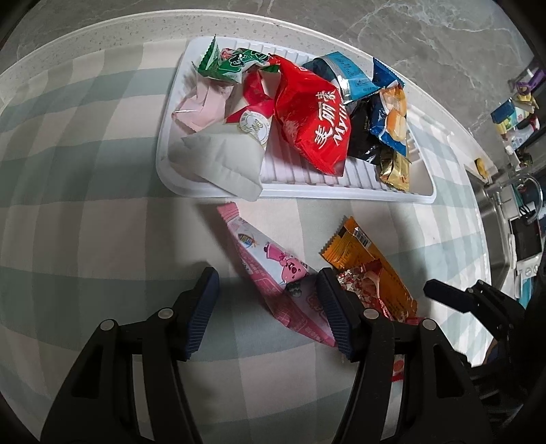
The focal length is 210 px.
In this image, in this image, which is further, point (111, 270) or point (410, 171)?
point (410, 171)

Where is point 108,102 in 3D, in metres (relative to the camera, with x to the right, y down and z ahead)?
(-0.172, -0.124, 0.147)

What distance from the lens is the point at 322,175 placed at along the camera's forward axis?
194 mm

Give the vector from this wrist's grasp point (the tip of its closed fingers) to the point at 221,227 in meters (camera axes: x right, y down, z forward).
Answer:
(-0.035, -0.029, 0.019)

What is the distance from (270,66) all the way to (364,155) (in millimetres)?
129

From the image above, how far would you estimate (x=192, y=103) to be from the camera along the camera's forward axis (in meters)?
0.135

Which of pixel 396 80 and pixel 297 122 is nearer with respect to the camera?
pixel 297 122

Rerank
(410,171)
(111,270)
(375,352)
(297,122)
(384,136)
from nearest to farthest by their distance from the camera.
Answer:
(375,352) < (111,270) < (297,122) < (384,136) < (410,171)

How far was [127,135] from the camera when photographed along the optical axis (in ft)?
0.479

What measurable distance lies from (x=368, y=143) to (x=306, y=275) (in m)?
0.155

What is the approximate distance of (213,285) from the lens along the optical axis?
0.357ft

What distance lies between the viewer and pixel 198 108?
136mm

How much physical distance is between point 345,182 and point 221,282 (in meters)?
0.150

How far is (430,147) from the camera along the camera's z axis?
1.101ft

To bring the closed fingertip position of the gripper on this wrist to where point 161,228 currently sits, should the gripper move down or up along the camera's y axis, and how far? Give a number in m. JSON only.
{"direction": "up", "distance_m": 0.028}

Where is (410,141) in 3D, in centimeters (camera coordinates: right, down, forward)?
(20.5, -11.3, 24.1)

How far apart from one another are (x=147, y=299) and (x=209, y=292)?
0.057 m

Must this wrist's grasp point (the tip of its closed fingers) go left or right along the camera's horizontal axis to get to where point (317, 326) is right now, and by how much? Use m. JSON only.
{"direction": "right", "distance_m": 0.030}

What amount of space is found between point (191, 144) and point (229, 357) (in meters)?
0.139

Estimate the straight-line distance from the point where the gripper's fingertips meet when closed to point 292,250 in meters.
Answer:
0.038

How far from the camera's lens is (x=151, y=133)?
15.4 cm

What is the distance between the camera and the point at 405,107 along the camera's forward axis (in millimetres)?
193

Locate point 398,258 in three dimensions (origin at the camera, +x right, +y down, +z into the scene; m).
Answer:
(0.141, 0.042, 0.197)

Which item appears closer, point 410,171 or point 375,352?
point 375,352

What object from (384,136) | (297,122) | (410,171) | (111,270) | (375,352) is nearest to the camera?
(375,352)

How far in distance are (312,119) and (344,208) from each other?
0.093 meters

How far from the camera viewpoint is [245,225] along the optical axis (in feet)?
0.443
